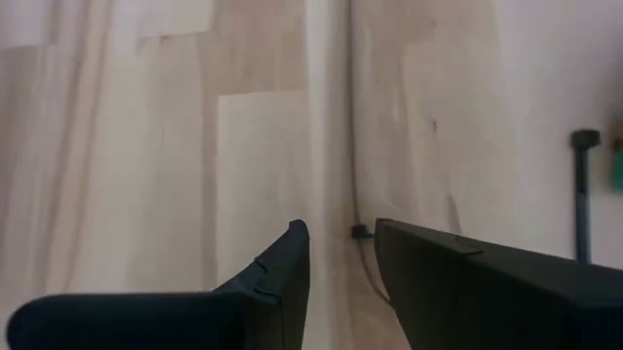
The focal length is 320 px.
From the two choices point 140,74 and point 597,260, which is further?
point 140,74

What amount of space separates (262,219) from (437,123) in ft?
0.289

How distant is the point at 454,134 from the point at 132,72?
0.517 feet

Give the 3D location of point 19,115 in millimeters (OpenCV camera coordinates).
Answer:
(-150, -32, 160)

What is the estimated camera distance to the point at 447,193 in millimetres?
133

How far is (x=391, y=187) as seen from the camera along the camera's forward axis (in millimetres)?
136

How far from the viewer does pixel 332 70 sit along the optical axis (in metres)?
0.147

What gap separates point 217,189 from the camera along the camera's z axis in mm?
144

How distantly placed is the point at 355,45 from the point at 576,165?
108 mm

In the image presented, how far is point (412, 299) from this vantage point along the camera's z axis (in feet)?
0.276

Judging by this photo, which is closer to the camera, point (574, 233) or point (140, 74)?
point (574, 233)

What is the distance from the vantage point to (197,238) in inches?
5.55

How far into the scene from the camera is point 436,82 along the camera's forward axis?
0.141m

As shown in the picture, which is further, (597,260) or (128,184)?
(128,184)

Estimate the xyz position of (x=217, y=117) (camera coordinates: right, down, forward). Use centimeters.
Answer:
(-4.5, -2.8, 14.9)

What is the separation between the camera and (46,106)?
0.159 metres

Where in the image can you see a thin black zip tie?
(358,231)

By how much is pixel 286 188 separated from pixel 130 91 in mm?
93
